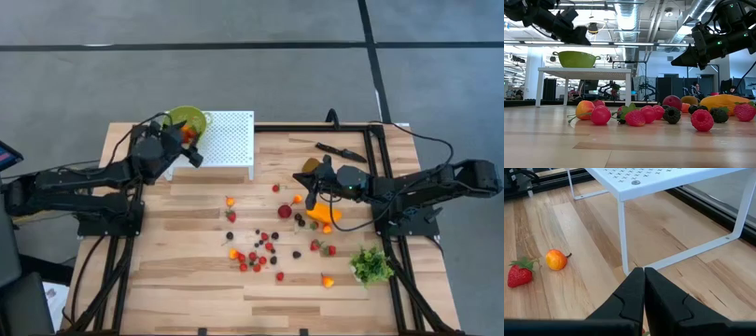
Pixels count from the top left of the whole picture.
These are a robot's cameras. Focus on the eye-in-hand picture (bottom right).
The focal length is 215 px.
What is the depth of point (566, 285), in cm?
30.9
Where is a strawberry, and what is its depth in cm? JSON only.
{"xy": [520, 273], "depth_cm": 30.2}
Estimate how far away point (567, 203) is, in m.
0.52
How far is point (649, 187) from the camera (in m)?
0.24
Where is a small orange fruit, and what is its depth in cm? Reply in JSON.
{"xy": [555, 259], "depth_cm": 32.5}
